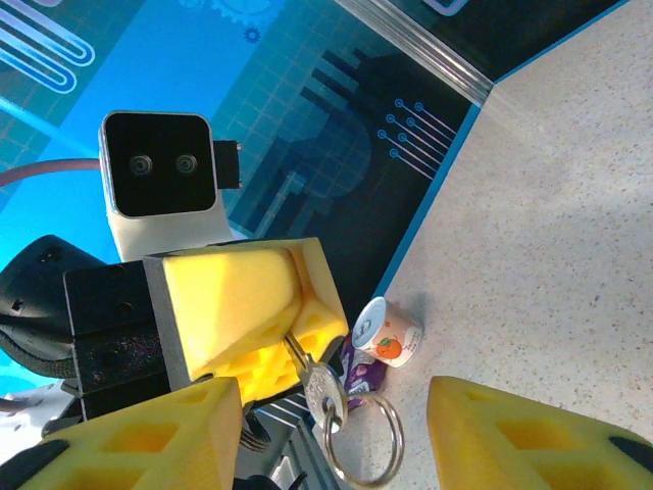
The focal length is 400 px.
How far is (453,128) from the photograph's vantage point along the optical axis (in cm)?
81.2

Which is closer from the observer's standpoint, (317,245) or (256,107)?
(317,245)

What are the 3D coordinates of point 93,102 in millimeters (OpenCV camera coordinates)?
(-384, -240, 647)

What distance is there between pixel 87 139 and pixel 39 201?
0.12m

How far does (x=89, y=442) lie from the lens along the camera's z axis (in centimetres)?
6.4

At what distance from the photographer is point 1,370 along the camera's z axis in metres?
0.58

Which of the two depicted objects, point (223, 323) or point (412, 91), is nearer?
point (223, 323)

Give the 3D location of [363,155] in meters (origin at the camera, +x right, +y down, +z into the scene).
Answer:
(0.068, -0.178, 0.763)

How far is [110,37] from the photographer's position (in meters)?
0.65

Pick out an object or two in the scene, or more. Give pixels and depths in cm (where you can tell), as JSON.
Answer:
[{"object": "silvery key", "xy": [325, 393], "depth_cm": 9.8}, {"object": "wire ring", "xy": [363, 441]}]

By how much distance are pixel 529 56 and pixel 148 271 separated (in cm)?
78.4

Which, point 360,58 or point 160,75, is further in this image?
point 360,58

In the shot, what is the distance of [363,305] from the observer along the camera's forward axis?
2.495 feet

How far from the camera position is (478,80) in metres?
0.79

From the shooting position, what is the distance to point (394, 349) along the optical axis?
49.9 centimetres

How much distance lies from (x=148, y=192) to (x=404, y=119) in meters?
0.70

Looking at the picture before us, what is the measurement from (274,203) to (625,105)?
0.52m

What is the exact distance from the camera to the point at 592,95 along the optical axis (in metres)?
0.46
